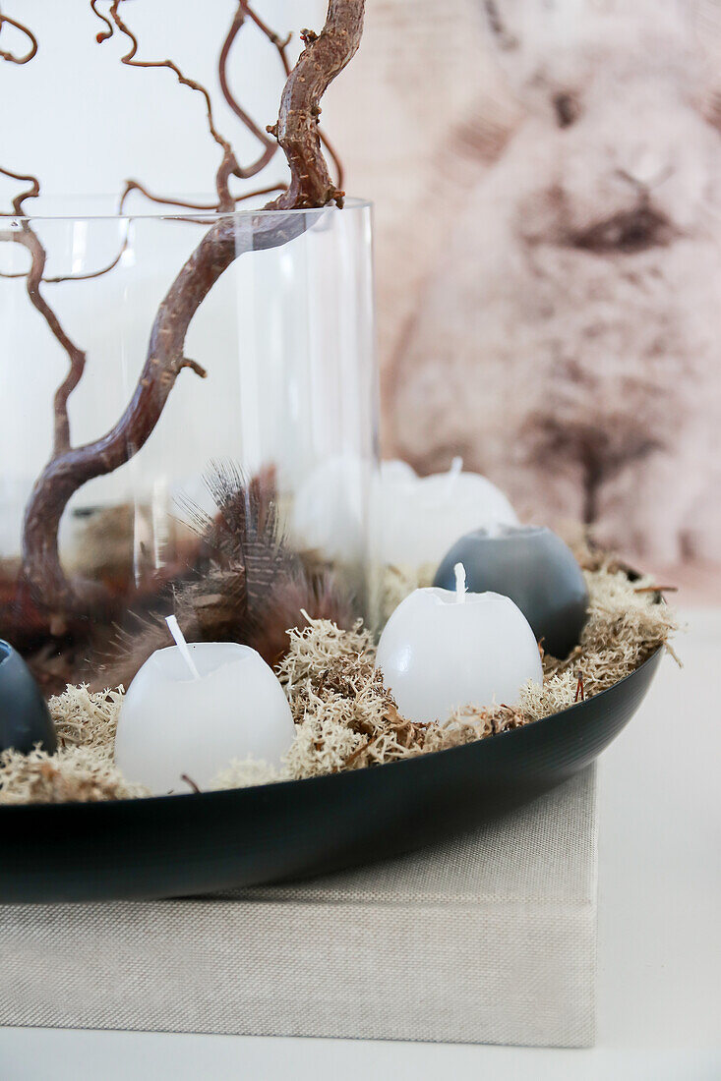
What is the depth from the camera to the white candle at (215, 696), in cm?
36.7
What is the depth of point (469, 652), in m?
0.422
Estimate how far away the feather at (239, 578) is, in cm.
44.9
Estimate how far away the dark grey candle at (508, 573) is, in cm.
50.5
